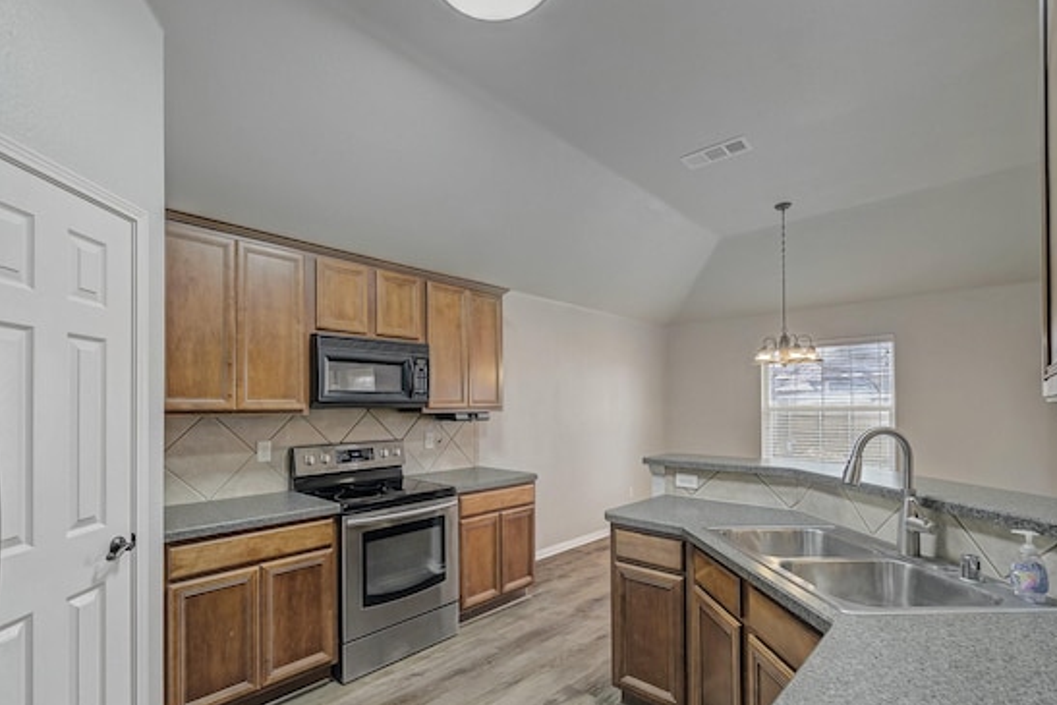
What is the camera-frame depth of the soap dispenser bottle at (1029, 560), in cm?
133.2
